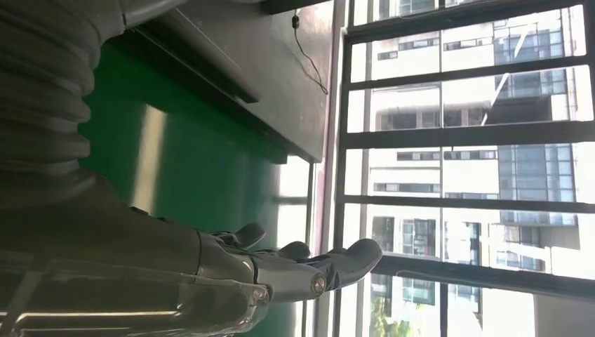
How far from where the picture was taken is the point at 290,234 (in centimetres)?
77.4
